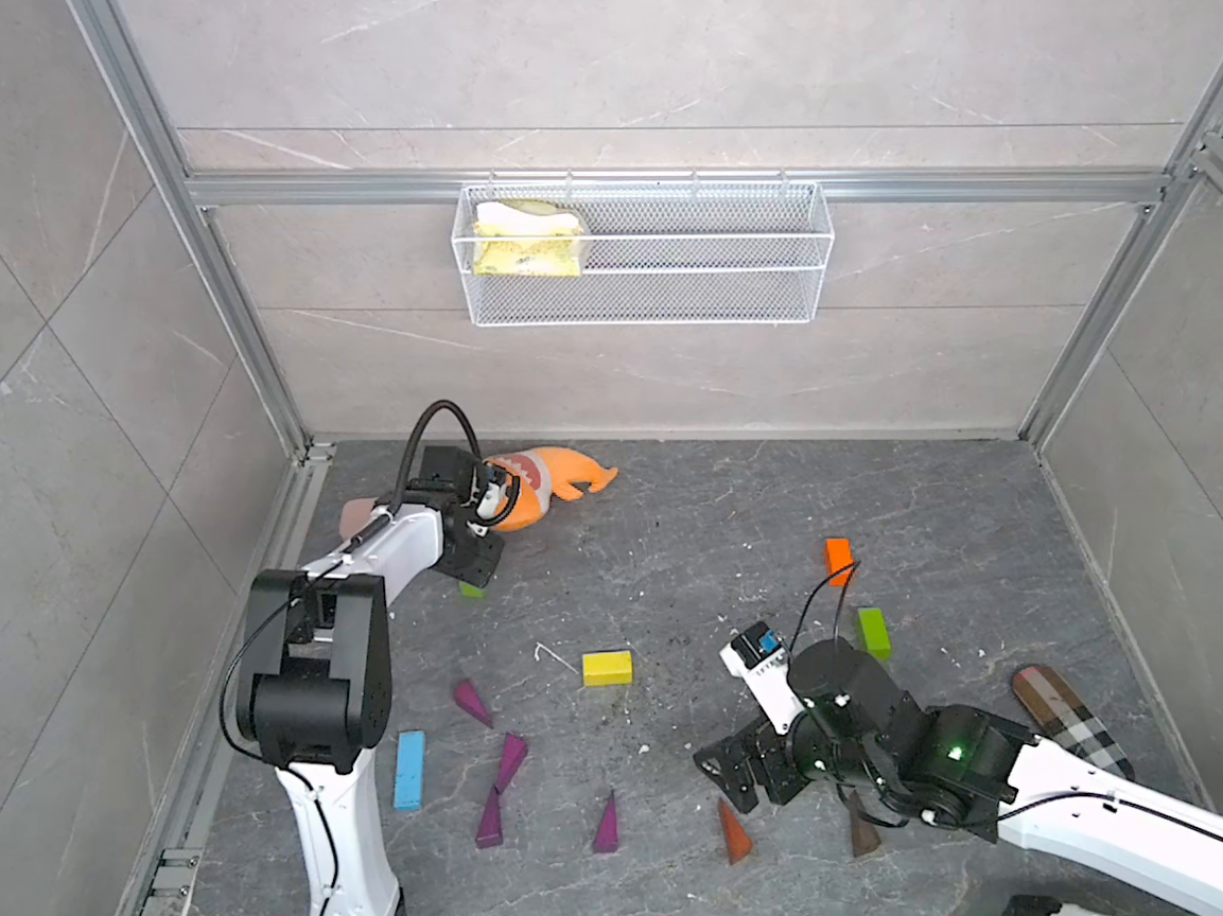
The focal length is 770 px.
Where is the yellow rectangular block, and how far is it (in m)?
(617, 669), 0.951 m
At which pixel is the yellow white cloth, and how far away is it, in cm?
(512, 238), 88.4 cm
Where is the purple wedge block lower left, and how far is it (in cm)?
(490, 833), 82.7 cm
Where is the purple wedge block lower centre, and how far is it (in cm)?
(608, 832), 83.2 cm
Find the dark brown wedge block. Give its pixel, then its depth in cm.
(866, 835), 82.0 cm
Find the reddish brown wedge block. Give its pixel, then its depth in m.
(738, 842), 0.824 m
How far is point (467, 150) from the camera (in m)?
0.910
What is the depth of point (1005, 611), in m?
1.028
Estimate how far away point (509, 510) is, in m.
0.912
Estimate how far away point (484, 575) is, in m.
0.934
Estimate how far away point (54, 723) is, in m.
0.754
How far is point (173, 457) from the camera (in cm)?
95.7
